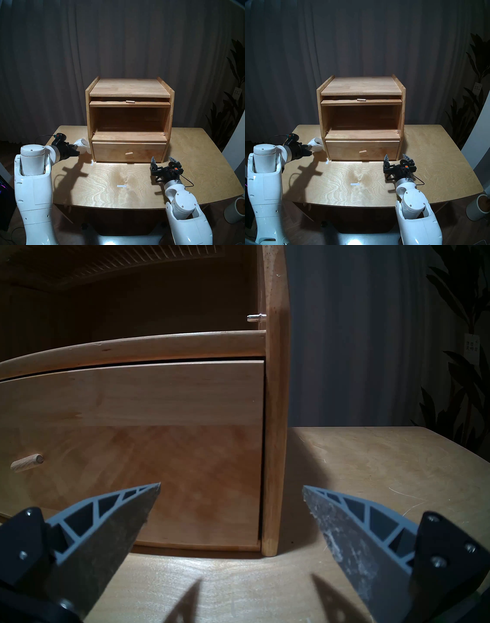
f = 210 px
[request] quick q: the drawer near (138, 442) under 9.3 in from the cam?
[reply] yes
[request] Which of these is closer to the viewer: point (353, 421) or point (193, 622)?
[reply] point (193, 622)
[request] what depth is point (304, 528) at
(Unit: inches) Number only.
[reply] 7.8
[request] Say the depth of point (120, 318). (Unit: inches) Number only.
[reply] 16.4
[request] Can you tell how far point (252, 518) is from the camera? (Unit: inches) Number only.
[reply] 6.0
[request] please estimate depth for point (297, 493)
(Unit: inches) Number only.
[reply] 9.9
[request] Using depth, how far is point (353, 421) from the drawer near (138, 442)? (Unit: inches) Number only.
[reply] 41.4
